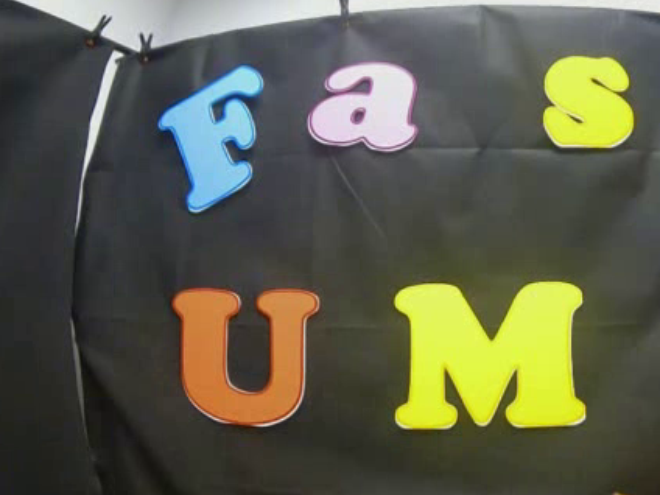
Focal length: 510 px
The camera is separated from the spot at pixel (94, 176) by 1112 millimeters.
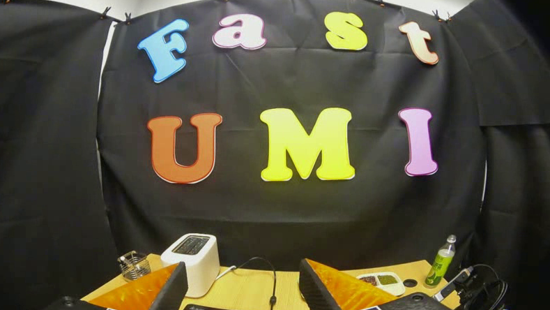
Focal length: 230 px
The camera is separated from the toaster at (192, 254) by 500 millimeters.
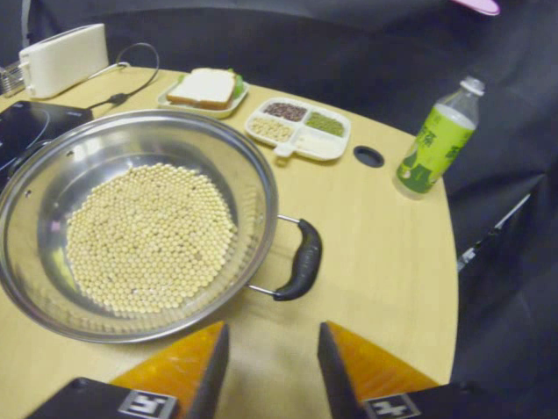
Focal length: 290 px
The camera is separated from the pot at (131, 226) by 255 millimeters.
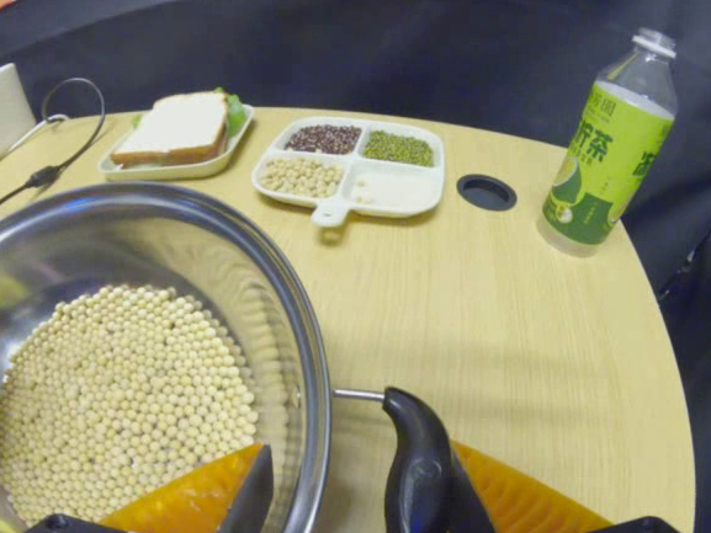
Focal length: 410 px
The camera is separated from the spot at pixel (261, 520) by 102 millimeters.
